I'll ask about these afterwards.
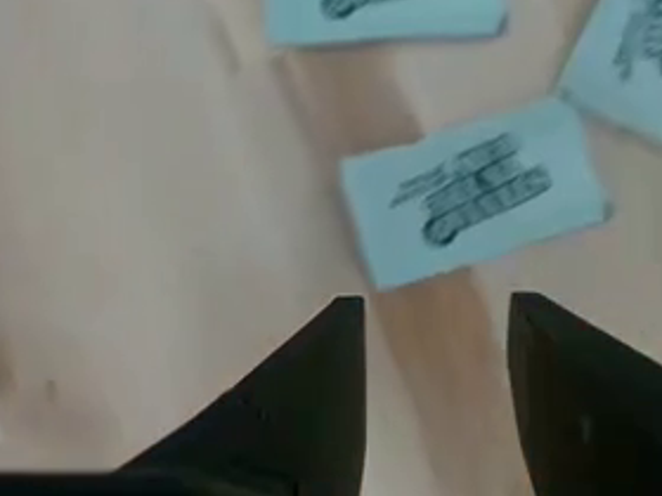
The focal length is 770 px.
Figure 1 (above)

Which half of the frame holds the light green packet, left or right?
Right

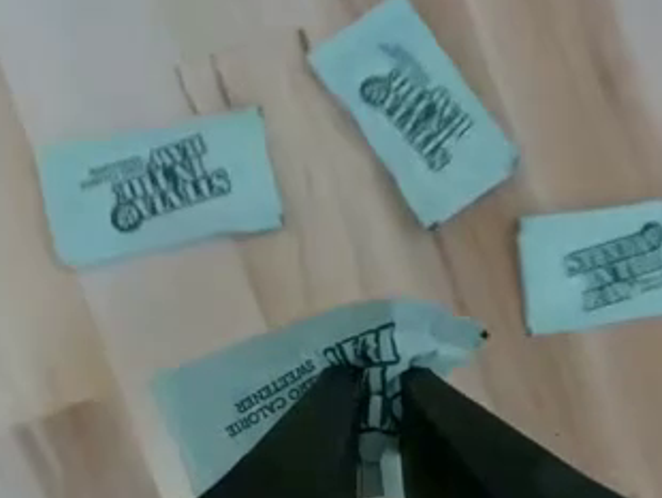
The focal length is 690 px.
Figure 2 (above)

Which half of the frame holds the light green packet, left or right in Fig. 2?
Right

